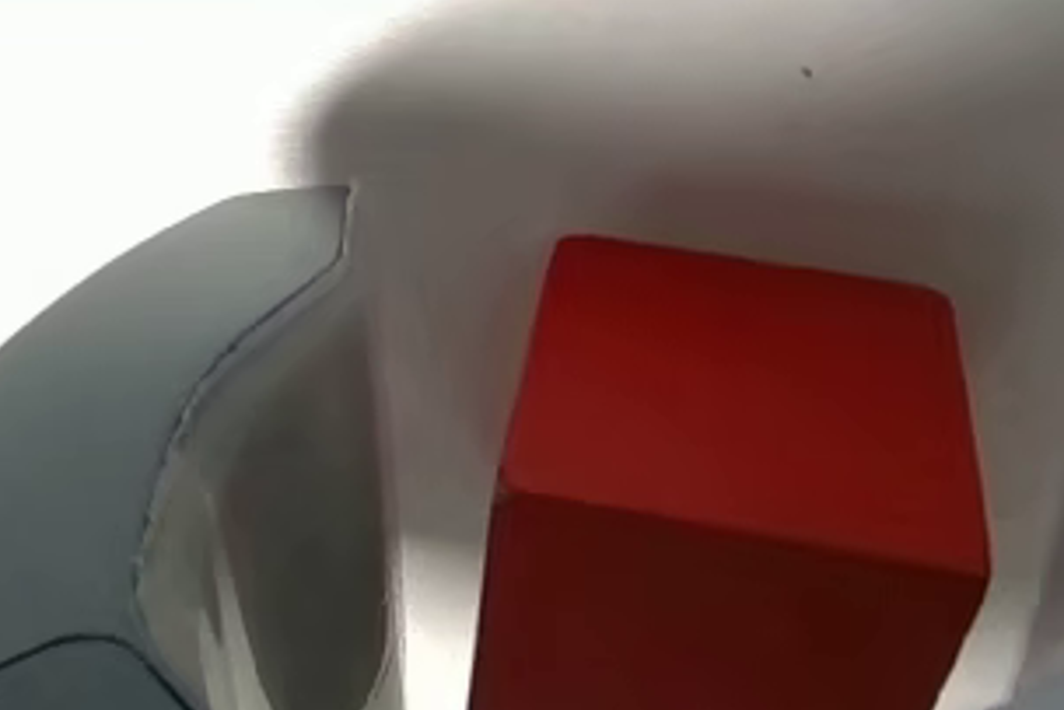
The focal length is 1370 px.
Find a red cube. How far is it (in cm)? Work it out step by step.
Location: (736, 561)
Endpoints: (500, 481), (986, 539)
Span in pixels = √((986 − 500)² + (539 − 481)²) = 489 px
Actual span ≈ 4.0 cm
Depth = focal length × actual span ÷ span in pixels = 1370 × 4.0 ÷ 489 = 11.2 cm
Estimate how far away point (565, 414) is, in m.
0.121
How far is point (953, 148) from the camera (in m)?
0.128
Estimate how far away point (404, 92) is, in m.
0.139
